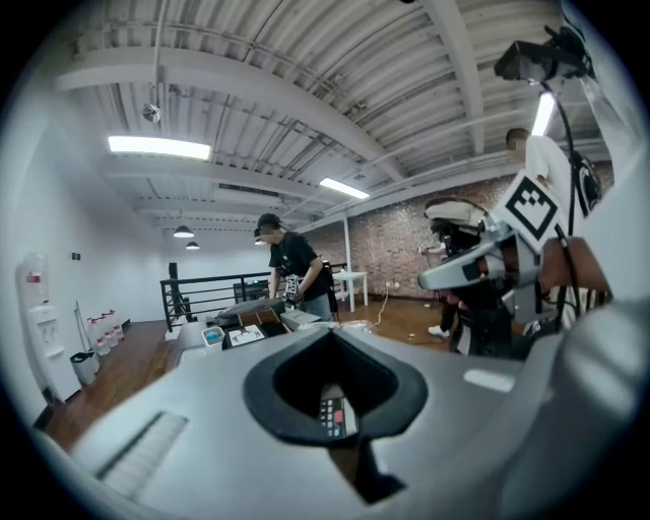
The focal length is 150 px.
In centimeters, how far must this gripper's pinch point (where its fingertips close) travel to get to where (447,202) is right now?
70.9

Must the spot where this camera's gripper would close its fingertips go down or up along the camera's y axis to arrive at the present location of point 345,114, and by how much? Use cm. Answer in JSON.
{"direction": "up", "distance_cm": 192.6}

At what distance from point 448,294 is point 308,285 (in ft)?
3.283

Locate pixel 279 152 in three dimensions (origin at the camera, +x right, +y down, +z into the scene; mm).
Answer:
(-779, -1718, 2205)

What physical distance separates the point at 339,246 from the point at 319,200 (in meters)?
1.545

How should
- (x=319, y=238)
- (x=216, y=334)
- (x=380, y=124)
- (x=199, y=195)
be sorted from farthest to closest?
(x=319, y=238)
(x=199, y=195)
(x=380, y=124)
(x=216, y=334)

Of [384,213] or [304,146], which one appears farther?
[384,213]

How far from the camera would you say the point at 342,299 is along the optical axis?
3.923 metres

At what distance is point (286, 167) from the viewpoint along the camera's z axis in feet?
8.683

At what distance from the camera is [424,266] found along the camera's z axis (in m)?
3.061

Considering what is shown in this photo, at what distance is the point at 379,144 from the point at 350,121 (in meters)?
0.755

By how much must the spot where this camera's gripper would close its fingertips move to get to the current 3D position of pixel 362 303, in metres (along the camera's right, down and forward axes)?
(0.853, 1.101, 3.441)

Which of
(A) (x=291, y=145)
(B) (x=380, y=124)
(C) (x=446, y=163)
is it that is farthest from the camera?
(C) (x=446, y=163)

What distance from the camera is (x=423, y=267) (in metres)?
3.078

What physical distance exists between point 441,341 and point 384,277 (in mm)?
2365

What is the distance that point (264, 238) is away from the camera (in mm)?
1170

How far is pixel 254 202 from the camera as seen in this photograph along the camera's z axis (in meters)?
3.300

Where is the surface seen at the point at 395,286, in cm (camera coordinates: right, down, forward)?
(172.0, 78.1, 356.9)

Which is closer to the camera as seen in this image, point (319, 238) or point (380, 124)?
point (380, 124)

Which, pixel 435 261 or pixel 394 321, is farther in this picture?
pixel 435 261

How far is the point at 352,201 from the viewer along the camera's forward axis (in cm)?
387.5

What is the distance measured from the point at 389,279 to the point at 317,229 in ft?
9.560

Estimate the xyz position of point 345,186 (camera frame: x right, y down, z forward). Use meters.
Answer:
(0.335, -1.205, 2.502)

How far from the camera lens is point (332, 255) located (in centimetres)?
480.4

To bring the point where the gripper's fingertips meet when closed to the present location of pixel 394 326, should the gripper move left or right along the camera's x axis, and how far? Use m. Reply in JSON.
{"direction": "right", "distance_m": 1.052}

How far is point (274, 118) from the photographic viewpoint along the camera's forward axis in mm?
1493

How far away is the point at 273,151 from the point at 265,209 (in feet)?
8.305
